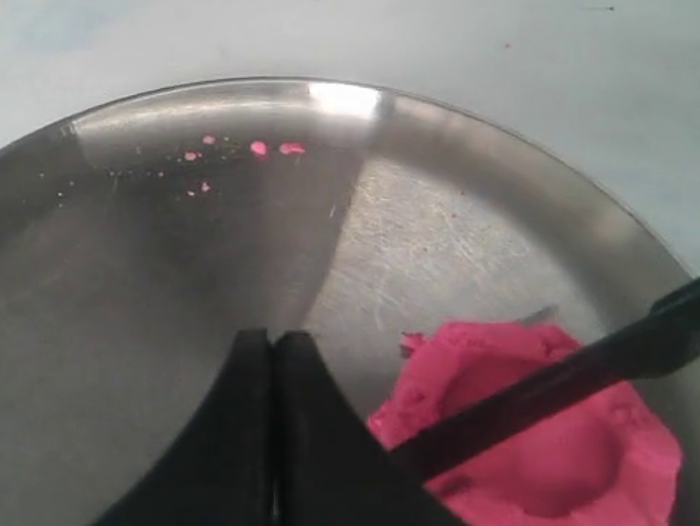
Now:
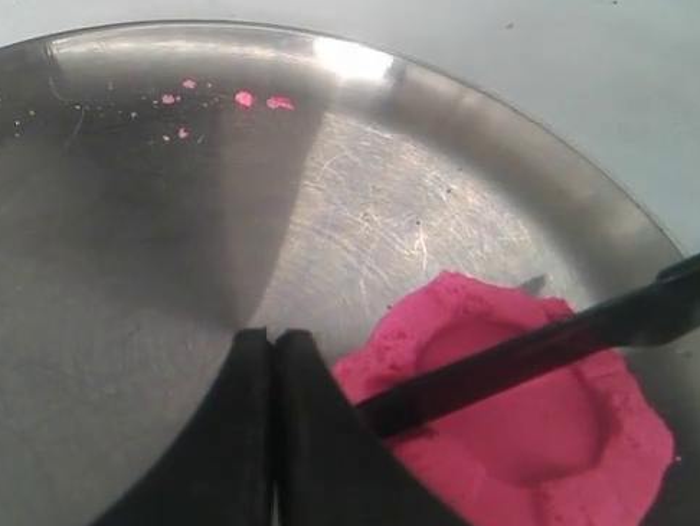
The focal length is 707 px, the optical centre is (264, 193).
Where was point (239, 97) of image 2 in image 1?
[254, 146]
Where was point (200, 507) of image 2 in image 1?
on the gripper
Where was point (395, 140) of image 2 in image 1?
[399, 172]
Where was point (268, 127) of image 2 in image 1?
[282, 173]
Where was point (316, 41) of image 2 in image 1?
[319, 87]
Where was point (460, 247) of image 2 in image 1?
[465, 269]
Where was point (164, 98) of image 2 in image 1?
[187, 156]
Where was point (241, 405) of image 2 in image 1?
on the gripper
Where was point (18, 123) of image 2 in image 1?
[60, 194]
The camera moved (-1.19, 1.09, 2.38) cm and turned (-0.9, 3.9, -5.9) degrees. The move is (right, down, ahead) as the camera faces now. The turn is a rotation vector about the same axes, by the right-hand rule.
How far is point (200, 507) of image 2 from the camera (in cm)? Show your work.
In image 1: it moves with the camera, so can't triangulate
Estimated depth ≈ 6.9 cm
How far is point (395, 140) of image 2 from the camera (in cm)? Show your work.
In image 1: (399, 172)
Lens distortion: small
Corrected for the turn = (399, 172) rotated by (0.9, -3.9, 5.9) degrees = (352, 173)
Disparity in x = 352 - 395 = -43 px
Pixels from centre = 352 - 264 = 88 px
Depth = (focal length × move right - pixels from centre × move ahead) / disparity = (707 × (-1.19) - 88 × 2.38) / (-43) = (-841.33 - 209.44) / (-43) = -1050.77 / (-43) = 24.4 cm
